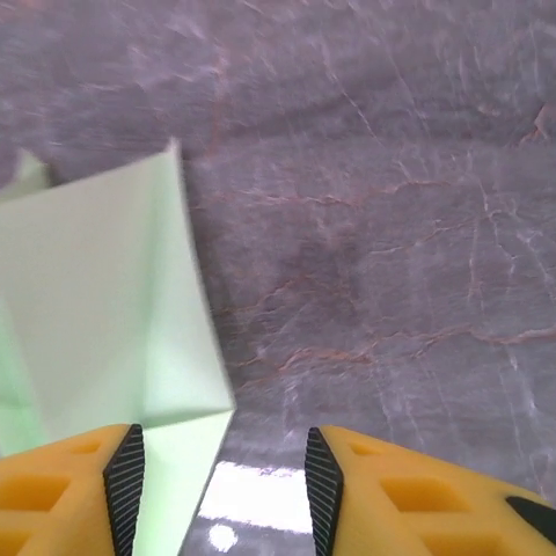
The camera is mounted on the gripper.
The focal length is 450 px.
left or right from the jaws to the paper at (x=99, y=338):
left
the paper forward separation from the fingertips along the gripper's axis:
0.05 m
